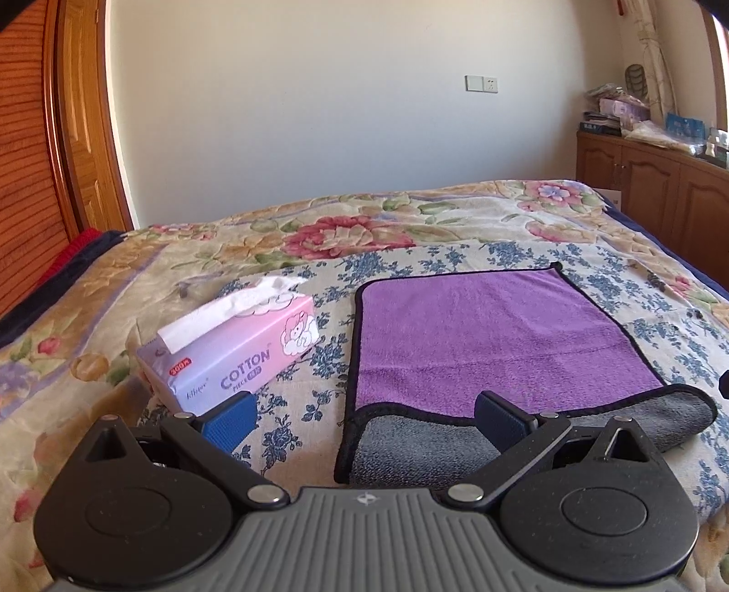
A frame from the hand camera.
Q1. Tell me the distance from the viewpoint to the spot at column 290, row 179. Measure in m.
A1. It's about 1.566 metres away.

Q2. How far off is the spot at column 335, row 122 from whoever took this picture, in m?
A2. 1.431 metres.

Q3. Tell me if the spot at column 331, row 45 is nearer to the camera than 2 metres.
A3. yes

Q4. I want the one farther from the camera, the spot at column 420, row 377 or the spot at column 315, row 288.
A4. The spot at column 315, row 288 is the farther one.

